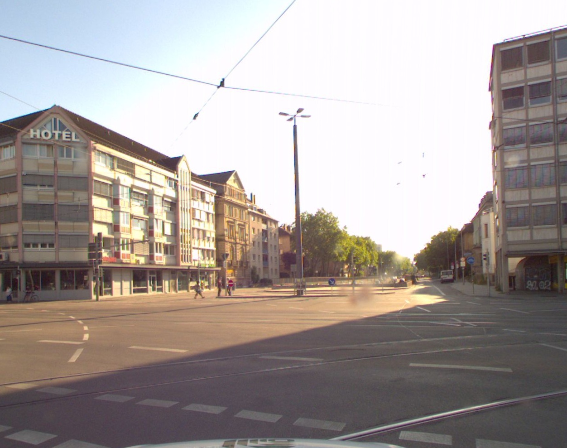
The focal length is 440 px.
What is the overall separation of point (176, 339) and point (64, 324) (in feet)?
24.1

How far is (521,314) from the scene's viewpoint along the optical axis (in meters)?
16.7

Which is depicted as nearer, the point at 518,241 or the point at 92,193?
the point at 518,241

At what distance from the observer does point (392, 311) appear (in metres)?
19.0

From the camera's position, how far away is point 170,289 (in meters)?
58.5

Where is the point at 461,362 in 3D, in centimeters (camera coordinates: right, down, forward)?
(298, 233, 747)

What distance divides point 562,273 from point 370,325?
2740 centimetres

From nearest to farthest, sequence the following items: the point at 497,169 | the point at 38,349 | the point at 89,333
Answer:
the point at 38,349 < the point at 89,333 < the point at 497,169

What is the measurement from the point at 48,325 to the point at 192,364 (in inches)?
421

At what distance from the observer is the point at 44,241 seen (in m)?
42.3

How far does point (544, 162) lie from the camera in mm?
35395

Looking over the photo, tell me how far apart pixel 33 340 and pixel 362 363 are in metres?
8.41

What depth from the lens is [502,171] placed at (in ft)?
120

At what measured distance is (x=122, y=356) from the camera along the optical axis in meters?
8.47

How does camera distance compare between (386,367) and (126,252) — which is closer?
(386,367)

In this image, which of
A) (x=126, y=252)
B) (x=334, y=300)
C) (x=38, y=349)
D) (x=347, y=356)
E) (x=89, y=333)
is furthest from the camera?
(x=126, y=252)

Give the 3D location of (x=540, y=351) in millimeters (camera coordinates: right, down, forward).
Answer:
(4803, 2407, 8443)

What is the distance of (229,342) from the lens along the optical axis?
10.1 m

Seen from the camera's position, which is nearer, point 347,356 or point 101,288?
point 347,356

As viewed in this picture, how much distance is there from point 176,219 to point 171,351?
177ft

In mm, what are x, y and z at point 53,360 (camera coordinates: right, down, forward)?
(-4501, 2611, 8000)

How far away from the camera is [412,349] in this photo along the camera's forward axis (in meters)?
8.94

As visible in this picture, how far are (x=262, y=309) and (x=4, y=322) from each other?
11.3 metres
